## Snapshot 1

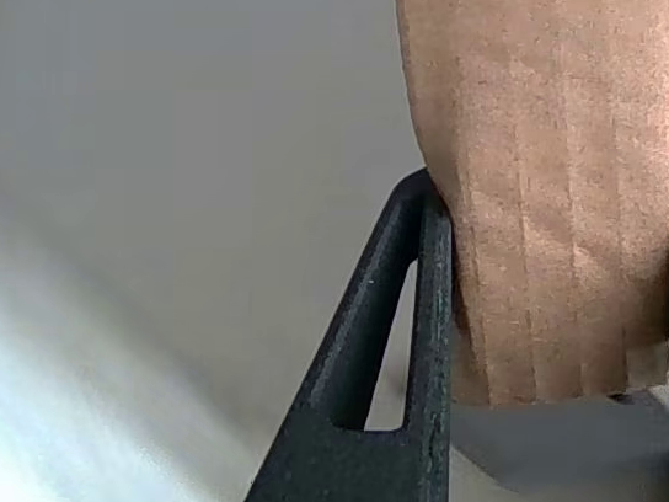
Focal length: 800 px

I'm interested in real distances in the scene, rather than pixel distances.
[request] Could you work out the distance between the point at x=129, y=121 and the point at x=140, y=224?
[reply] They're about 0.11 m apart.
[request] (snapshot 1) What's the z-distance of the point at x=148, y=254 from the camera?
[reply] 0.70 m.
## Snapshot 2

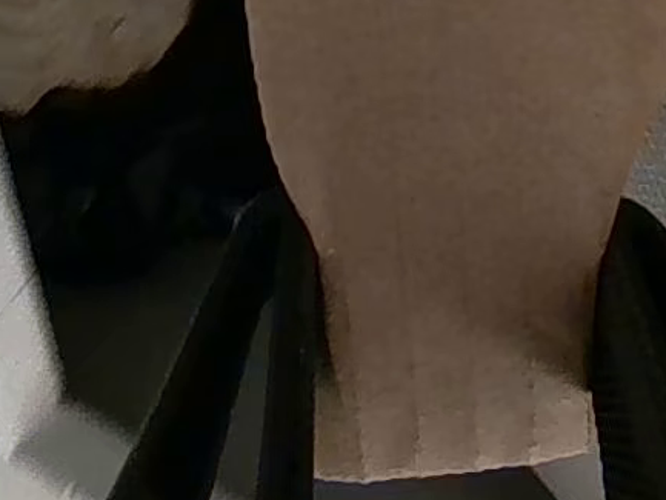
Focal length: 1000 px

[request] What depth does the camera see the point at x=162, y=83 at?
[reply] 0.26 m, roughly.
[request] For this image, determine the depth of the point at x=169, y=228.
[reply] 0.26 m, roughly.
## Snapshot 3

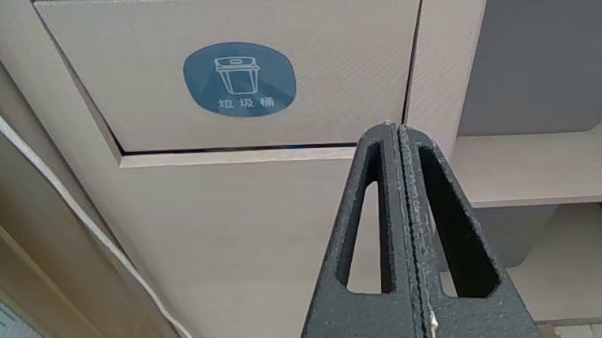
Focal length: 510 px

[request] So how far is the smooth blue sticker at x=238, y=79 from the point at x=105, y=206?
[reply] About 0.25 m.
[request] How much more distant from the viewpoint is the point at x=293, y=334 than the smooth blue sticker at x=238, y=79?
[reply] by 0.45 m
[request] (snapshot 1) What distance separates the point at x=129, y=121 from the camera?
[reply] It's 0.59 m away.
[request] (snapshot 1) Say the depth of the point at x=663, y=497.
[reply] About 0.99 m.
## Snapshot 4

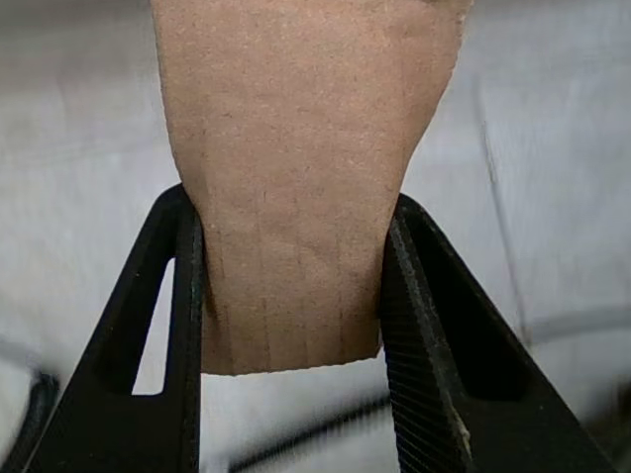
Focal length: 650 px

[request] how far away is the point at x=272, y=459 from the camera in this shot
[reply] I'd estimate 0.59 m.
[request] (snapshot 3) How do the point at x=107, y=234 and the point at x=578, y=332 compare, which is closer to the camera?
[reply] The point at x=107, y=234 is nearer the lens.
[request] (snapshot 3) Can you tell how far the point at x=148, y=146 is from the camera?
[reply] It's about 0.56 m away.
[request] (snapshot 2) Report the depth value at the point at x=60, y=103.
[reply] 0.25 m.
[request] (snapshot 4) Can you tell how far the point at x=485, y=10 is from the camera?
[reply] The depth is 0.65 m.
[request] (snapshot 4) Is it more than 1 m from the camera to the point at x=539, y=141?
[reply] no
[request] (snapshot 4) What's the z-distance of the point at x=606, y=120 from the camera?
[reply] It's about 0.64 m away.
